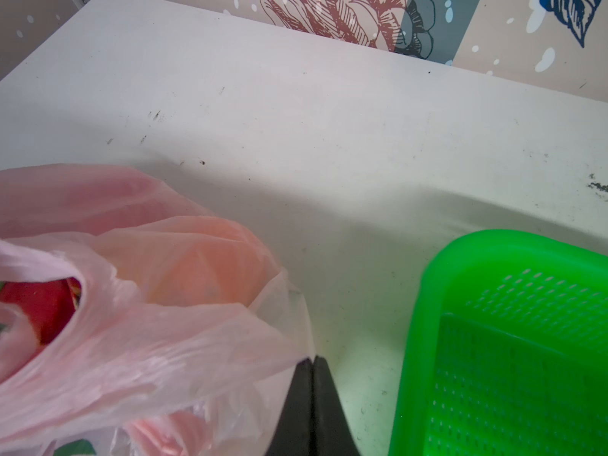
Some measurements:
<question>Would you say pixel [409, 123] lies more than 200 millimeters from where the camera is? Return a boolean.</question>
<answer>True</answer>
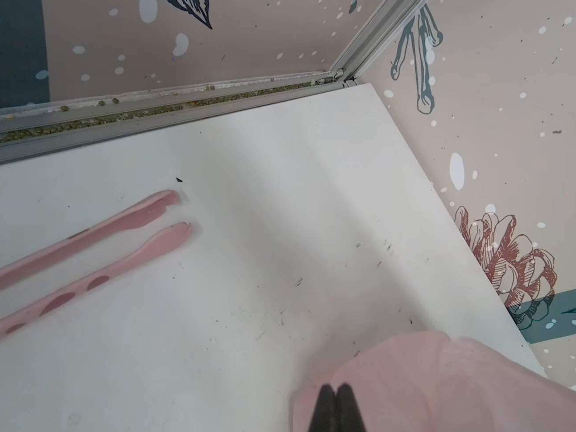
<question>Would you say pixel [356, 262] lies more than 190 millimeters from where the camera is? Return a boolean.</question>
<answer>True</answer>
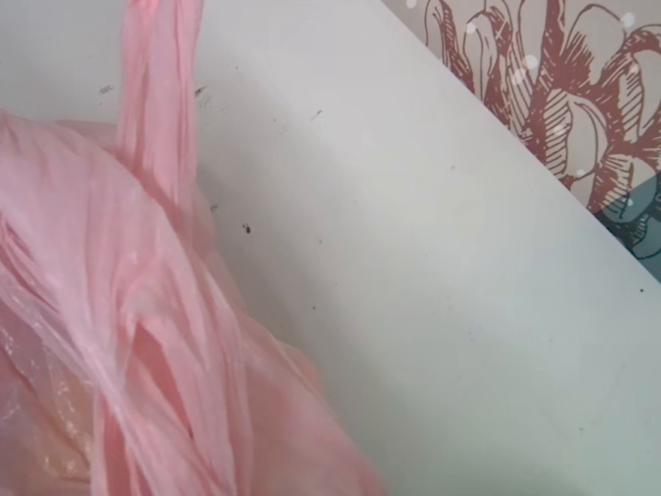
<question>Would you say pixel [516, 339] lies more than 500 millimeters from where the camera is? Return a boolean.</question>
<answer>False</answer>
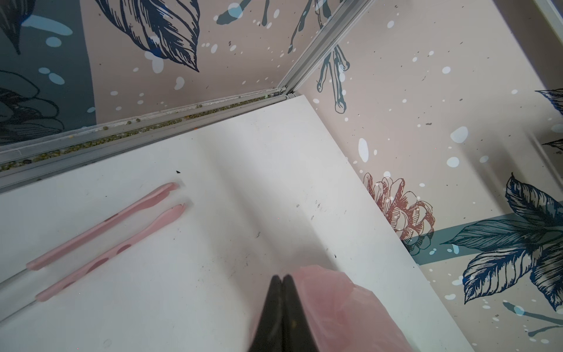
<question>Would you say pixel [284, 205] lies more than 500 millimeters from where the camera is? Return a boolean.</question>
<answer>False</answer>
